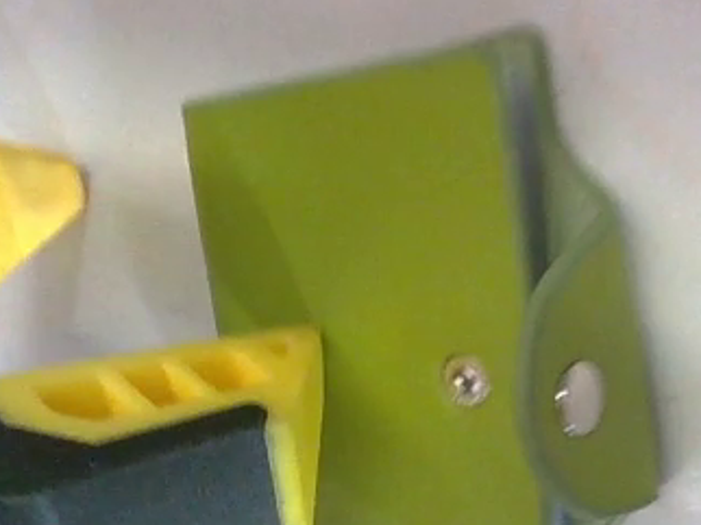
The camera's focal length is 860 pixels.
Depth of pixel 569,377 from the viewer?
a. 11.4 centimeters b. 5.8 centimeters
a
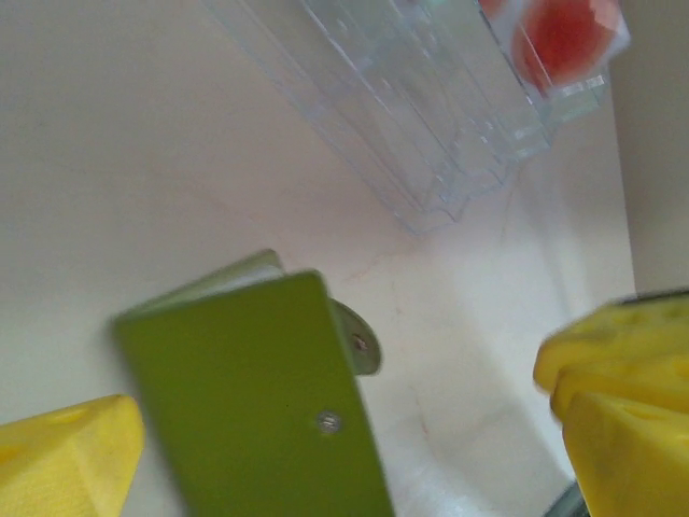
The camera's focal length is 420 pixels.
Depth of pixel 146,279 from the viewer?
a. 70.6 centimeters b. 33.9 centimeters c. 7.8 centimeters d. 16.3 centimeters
d
